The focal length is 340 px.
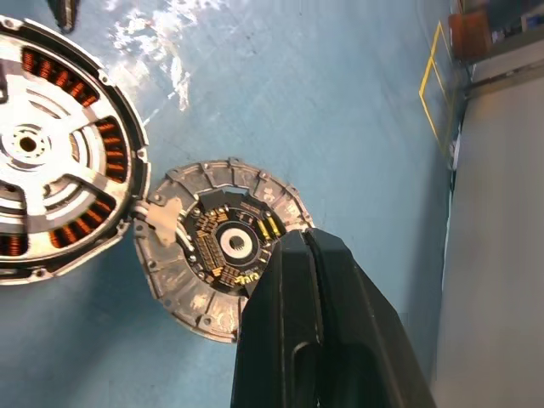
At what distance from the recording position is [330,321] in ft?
0.210

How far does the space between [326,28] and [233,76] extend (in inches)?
7.33

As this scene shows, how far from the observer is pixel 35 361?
14.5cm

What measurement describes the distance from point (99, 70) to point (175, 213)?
0.218ft

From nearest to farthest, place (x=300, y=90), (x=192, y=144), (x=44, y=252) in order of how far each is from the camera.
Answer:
(x=44, y=252) → (x=192, y=144) → (x=300, y=90)

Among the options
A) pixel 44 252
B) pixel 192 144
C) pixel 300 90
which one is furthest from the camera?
pixel 300 90

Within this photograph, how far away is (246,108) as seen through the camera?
0.893 ft

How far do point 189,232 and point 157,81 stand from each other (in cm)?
11.7

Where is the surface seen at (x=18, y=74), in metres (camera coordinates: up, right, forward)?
(0.048, -0.092, 0.123)

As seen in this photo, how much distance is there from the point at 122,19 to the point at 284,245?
189 mm

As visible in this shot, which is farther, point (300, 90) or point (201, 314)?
point (300, 90)

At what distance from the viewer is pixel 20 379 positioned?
141 mm

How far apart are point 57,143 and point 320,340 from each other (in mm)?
125

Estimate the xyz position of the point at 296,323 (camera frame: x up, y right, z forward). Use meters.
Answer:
(-0.022, 0.005, 0.063)

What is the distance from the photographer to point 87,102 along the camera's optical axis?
0.140m

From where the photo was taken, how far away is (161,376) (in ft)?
0.613

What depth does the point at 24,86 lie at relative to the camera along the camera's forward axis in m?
0.124

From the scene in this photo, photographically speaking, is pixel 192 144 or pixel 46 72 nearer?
pixel 46 72

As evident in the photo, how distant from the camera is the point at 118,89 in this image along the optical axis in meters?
0.141

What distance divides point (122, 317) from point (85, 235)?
60mm

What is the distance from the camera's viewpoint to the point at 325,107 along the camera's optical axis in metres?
0.364

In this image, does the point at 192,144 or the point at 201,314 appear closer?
the point at 201,314

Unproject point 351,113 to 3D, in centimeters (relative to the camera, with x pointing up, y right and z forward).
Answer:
(10.9, 10.1, 40.3)
